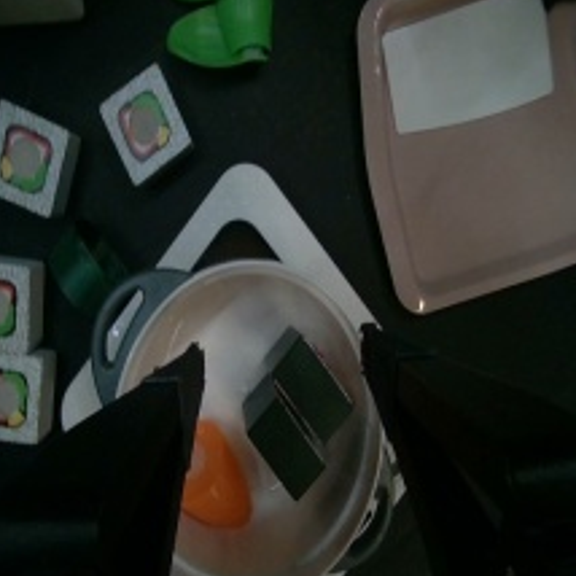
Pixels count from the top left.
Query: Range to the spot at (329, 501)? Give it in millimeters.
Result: The depth is 210 mm.
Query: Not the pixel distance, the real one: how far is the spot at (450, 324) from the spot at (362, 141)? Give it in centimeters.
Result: Looks like 11.1 cm.
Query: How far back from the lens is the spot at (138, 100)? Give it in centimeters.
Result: Looks like 23.1 cm.
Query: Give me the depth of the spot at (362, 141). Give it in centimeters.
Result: It's about 27.4 cm away.
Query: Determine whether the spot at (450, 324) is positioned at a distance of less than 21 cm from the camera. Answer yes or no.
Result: no
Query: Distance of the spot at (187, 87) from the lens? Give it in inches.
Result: Close to 10.1 in.
